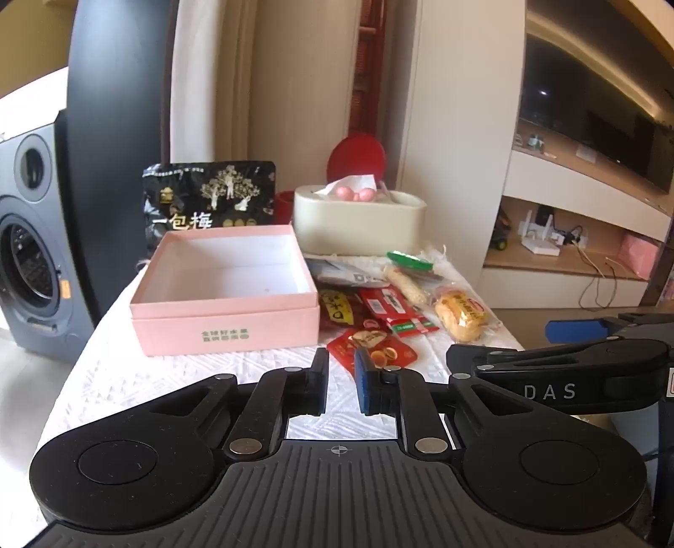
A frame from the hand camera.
Q: How much distance separates the camera from the point at (281, 152)? Answer in centimetres. Leave out the unit.
A: 86.3
Q: How far into the scene is the point at (334, 533), counting from the camera? Answer in centimetres. Leave out the unit.
A: 3.8
Q: Would you say the point at (180, 326) is behind the point at (78, 224), depth-wise, from the camera's view? Yes or no?
A: no
Q: is the point at (386, 95) closer than 240 cm to the camera
Yes or no?
A: yes
Q: Who is nearer to the camera, the point at (117, 166) or the point at (553, 127)?
A: point at (117, 166)
Q: Determine the distance from the point at (117, 166) to the point at (386, 95). Answer in centimetres. Leave out the unit.
A: 104.2
Q: What's the length of the vector from the point at (281, 152) to the point at (334, 533)? Answer in centimetres. Leave out the unit.
A: 93.5
